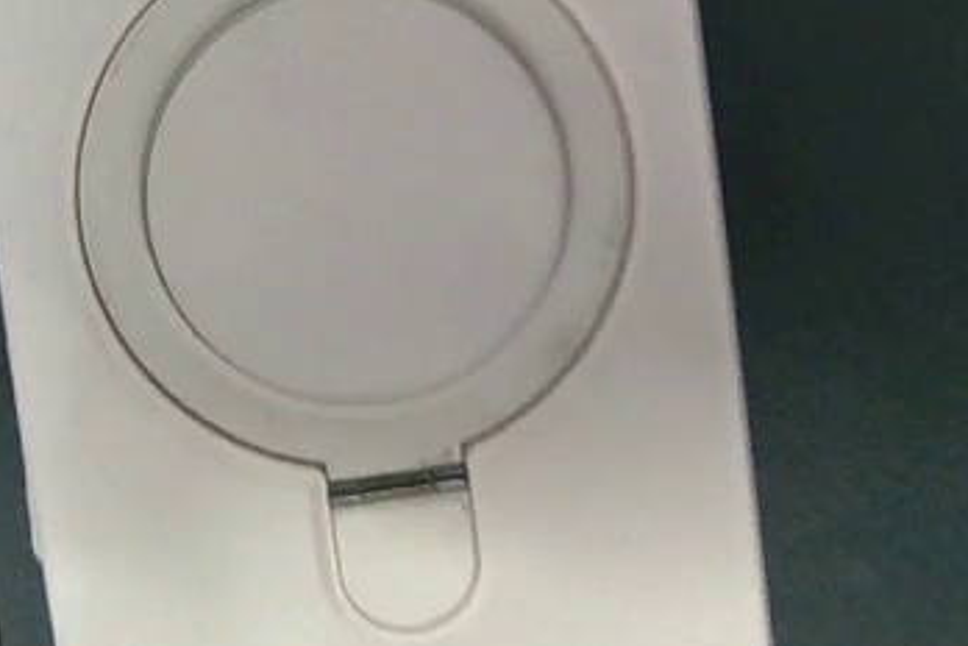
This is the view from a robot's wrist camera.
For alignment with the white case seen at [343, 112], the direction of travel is left.
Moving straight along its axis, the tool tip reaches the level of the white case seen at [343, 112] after 4 cm.
